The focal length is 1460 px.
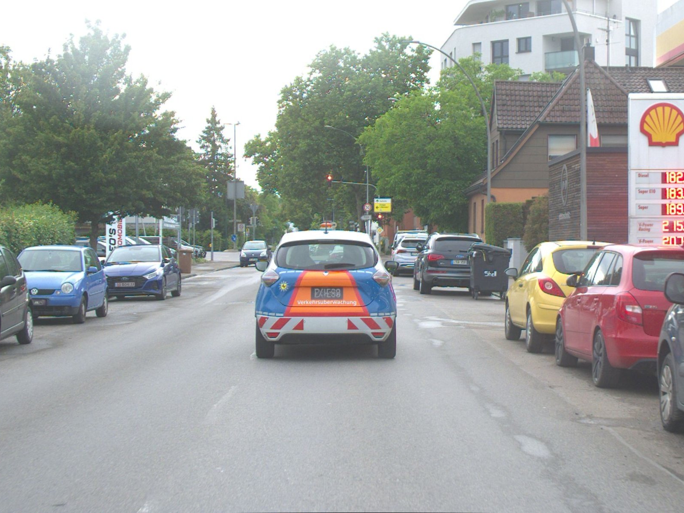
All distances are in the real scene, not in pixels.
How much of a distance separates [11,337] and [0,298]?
2.12 ft

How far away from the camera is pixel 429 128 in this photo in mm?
74818

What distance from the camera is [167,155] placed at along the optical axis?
5089 cm

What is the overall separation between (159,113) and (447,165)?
2301 cm

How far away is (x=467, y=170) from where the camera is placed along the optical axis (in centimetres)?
7189

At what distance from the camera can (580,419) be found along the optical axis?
39.9 ft

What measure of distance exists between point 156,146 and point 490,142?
24.8m

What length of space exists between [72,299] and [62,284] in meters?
0.37

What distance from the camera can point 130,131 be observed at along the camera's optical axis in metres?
49.7

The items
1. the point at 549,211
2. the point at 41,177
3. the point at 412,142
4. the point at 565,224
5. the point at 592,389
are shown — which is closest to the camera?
the point at 592,389

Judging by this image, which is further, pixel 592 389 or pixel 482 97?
pixel 482 97

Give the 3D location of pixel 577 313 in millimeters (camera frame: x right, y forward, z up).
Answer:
(2697, 16759, -654)

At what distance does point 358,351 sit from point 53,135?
34.7 meters

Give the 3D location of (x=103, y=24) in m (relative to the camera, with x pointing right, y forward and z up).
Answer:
(-8.72, 53.52, 8.40)

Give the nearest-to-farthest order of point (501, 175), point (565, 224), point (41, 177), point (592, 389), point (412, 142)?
point (592, 389) → point (565, 224) → point (41, 177) → point (501, 175) → point (412, 142)

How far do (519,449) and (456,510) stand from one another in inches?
104

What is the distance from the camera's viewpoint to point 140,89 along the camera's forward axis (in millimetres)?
51087

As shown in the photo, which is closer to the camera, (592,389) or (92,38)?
(592,389)

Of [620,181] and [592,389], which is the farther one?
[620,181]

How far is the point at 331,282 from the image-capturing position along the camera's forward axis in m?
16.9

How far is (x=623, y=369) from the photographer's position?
564 inches

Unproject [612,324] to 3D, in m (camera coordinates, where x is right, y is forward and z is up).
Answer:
(2.69, 14.53, -0.67)

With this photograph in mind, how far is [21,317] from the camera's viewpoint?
66.6 feet
